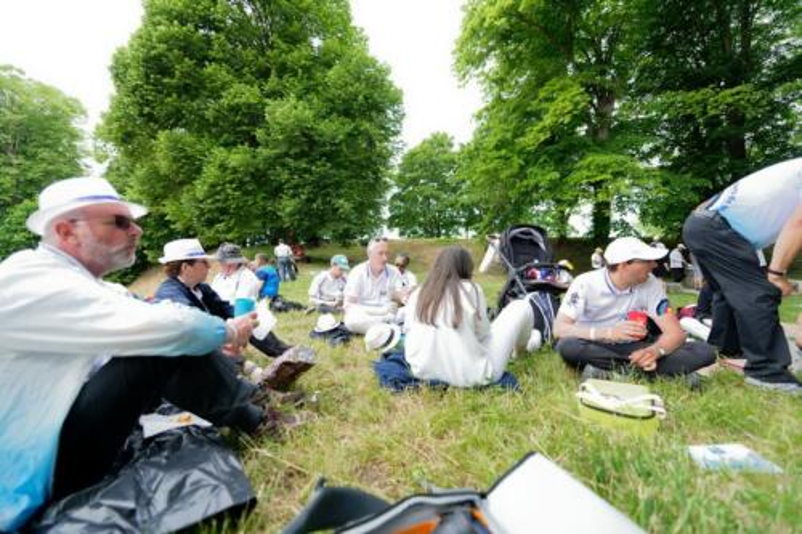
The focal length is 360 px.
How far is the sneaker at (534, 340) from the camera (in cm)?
394.7
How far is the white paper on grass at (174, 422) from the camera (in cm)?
185.4
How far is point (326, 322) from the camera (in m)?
5.00
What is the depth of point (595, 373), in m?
2.92
